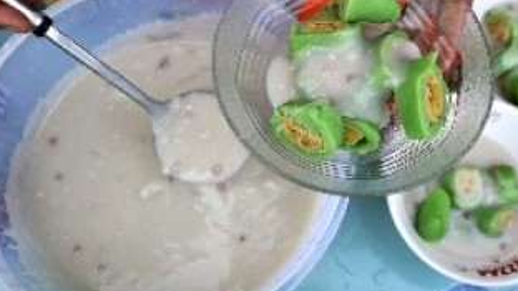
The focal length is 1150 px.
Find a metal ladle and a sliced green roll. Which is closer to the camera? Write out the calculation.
Metal ladle: at (161, 113), depth ≈ 83.7 cm
Sliced green roll: at (422, 98), depth ≈ 73.0 cm
Comparison: 73.0 < 83.7
Answer: sliced green roll
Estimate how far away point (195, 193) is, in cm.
82.9
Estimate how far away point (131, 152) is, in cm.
84.8
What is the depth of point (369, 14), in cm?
77.1
